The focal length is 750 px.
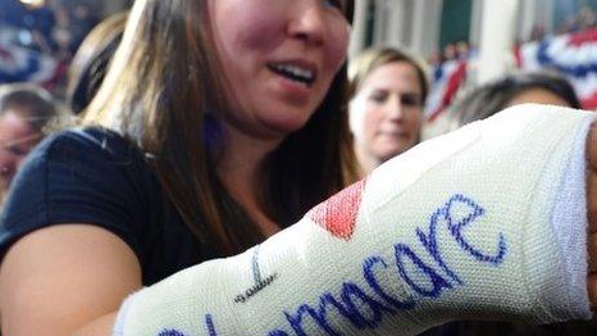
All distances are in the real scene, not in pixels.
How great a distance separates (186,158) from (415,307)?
13.0 inches

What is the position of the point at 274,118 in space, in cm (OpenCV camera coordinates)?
(-3, -5, 81)

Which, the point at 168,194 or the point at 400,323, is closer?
the point at 400,323

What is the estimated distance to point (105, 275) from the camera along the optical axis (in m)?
0.57

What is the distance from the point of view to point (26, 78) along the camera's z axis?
7638mm

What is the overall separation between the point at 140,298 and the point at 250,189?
1.15 feet

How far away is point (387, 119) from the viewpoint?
7.01 ft

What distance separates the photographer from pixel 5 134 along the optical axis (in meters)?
2.21

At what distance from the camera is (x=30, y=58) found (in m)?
7.65

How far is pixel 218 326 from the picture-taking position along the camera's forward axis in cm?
52

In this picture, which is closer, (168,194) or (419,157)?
(419,157)

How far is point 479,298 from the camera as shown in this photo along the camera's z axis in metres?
0.49

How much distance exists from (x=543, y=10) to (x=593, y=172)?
10123 mm

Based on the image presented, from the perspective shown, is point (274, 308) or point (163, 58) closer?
point (274, 308)

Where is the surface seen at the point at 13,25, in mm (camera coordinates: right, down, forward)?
(-2804, -1405, 7598)

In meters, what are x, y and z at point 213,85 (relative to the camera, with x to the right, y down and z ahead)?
(-0.09, -0.09, 0.80)

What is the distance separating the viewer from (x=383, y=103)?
86.1 inches

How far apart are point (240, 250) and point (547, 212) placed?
0.37 m

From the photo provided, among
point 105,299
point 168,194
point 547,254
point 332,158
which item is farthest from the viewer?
point 332,158

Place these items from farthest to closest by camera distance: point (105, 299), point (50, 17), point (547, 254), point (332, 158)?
point (50, 17) > point (332, 158) > point (105, 299) > point (547, 254)

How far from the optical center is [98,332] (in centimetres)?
53

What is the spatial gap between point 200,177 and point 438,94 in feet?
23.4

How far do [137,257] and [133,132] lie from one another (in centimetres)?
15
